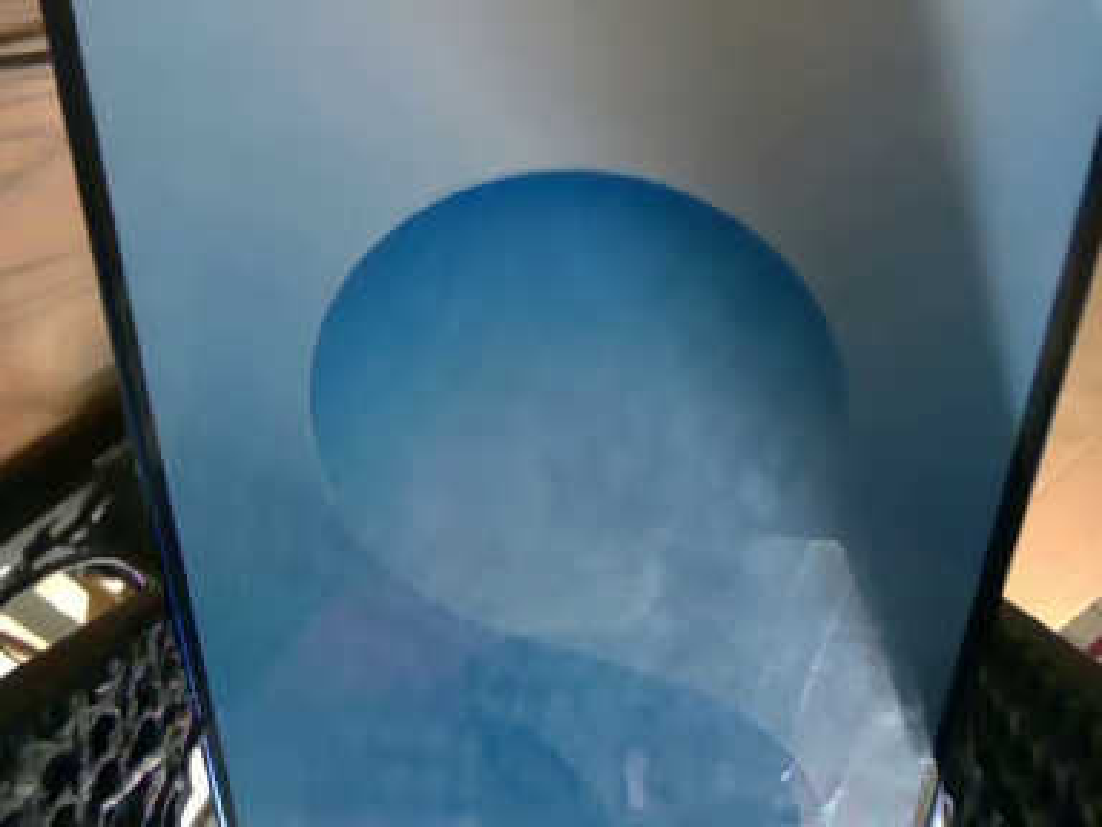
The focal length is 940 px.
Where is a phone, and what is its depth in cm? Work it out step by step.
Location: (604, 96)
Endpoints: (110, 310), (1077, 310)
Size in the image = 1077 - 110 = 967 px
True size ≈ 7.8 cm
Depth = focal length · true size / size in the image = 940 · 7.8 / 967 = 7.6 cm
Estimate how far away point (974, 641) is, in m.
0.086
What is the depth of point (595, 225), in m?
0.074
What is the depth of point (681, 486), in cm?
8.3
